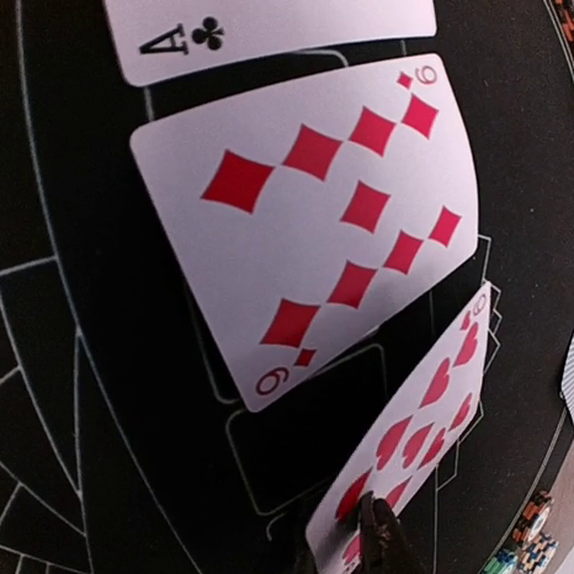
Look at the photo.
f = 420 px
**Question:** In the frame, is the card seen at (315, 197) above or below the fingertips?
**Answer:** The card seen at (315, 197) appears above the fingertips in the frame.

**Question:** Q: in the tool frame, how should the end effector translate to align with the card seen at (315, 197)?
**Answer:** 0.005 m to the left and 0.071 m up should do it.

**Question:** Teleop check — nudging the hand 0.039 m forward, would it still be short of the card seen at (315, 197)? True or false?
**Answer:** false

